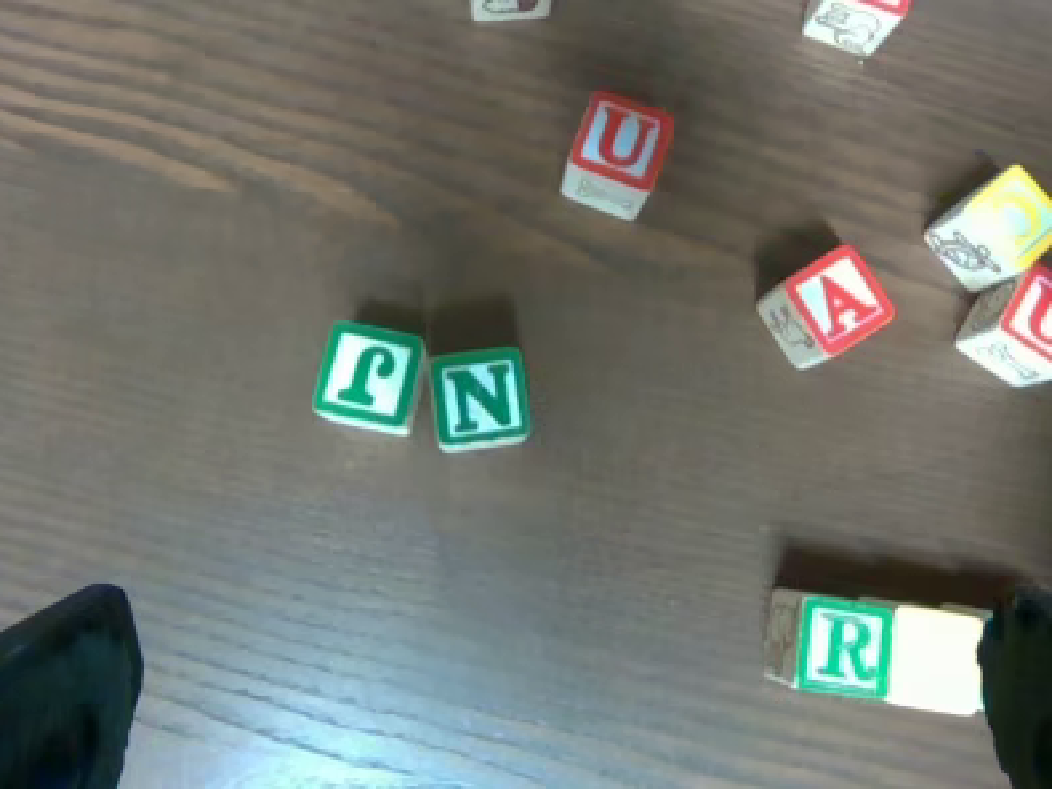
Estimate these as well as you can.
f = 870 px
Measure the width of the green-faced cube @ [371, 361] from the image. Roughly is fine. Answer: 30 millimetres
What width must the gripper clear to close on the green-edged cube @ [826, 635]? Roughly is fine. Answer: 38 millimetres
